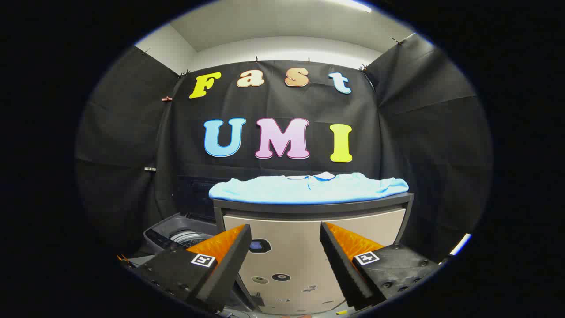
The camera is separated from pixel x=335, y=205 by 20.4 centimetres.
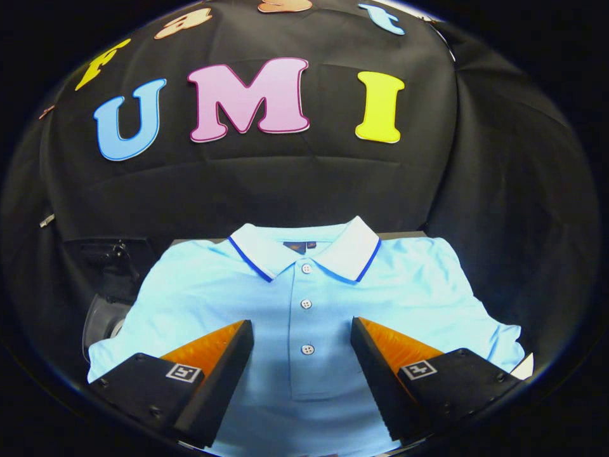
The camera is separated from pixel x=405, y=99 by 49.1 centimetres.
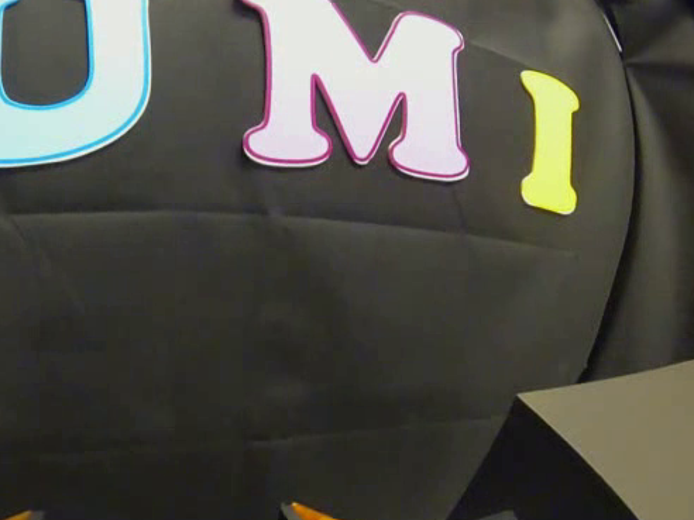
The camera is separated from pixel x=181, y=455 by 58.0 centimetres.
